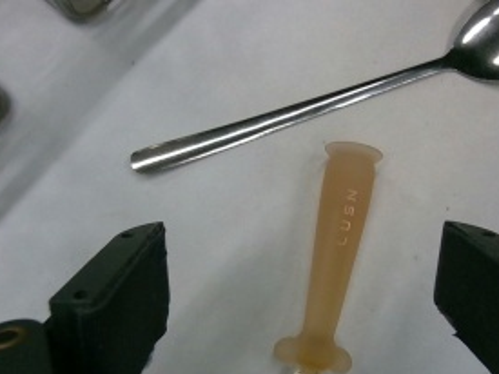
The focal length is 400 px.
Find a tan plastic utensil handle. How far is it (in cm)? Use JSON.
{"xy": [307, 349], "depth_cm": 13.3}
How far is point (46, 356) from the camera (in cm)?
5.8
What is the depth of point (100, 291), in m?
0.066
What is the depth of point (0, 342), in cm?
6.2
